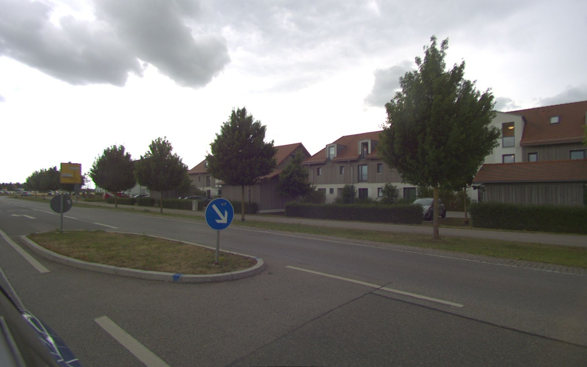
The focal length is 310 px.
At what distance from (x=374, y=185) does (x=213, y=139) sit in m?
23.8

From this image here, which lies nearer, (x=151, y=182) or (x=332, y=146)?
(x=151, y=182)

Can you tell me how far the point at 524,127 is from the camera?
28785 mm

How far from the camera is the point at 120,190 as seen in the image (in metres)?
35.7

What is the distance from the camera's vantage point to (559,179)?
14.6 meters

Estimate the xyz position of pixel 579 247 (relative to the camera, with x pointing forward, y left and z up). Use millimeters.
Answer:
(10052, -9565, -2095)

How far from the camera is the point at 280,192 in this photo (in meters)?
28.6

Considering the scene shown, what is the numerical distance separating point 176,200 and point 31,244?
104ft

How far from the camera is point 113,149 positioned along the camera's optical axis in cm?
3637

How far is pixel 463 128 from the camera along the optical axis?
9.72m

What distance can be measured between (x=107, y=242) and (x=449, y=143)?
447 inches

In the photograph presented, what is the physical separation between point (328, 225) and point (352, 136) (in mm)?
28646

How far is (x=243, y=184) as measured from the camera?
18.9m

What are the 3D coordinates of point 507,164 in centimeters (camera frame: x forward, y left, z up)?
(1827, -1308, 102)

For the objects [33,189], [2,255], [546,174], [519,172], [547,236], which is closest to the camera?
[2,255]

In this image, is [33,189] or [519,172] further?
[33,189]

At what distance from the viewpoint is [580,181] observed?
13972 mm

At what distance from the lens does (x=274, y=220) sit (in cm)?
2320

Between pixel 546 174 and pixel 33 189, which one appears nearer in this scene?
pixel 546 174

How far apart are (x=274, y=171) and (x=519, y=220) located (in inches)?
530

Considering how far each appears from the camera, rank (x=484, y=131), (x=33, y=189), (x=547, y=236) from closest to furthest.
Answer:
1. (x=484, y=131)
2. (x=547, y=236)
3. (x=33, y=189)

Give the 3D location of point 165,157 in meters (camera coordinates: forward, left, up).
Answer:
(27.86, 11.26, 2.25)

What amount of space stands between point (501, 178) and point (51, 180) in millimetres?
72223
